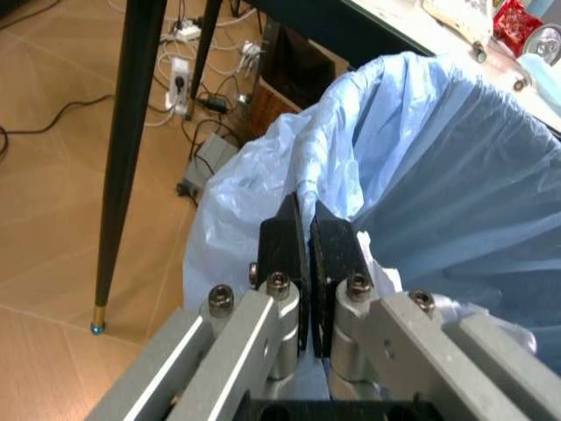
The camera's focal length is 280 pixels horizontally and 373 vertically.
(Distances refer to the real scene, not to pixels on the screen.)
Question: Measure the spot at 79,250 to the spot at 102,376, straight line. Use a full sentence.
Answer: As the crow flies, the spot at 79,250 to the spot at 102,376 is 29.8 cm.

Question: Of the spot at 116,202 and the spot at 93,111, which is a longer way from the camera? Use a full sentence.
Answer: From the camera's viewpoint, the farther of the spot at 116,202 and the spot at 93,111 is the spot at 93,111.

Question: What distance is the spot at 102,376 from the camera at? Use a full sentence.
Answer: Along the camera's viewing axis, the spot at 102,376 is 69.2 cm out.

